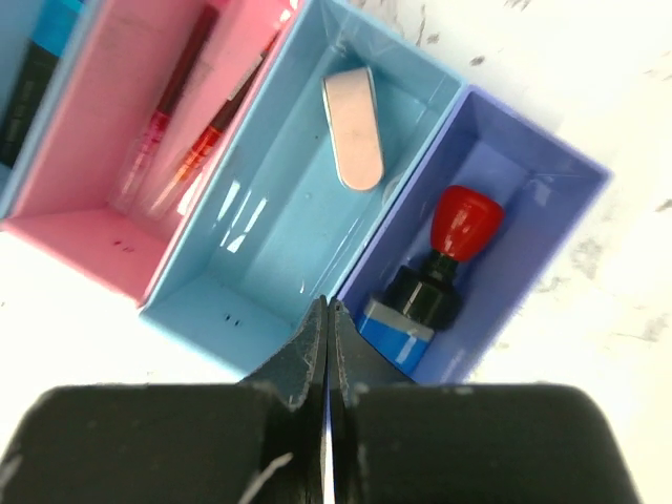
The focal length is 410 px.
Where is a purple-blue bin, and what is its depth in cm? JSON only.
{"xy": [486, 149], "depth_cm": 23.9}
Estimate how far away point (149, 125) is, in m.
0.241
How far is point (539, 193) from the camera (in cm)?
21.9
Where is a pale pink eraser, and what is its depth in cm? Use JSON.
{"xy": [349, 93], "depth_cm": 20.5}
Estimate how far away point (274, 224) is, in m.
0.254
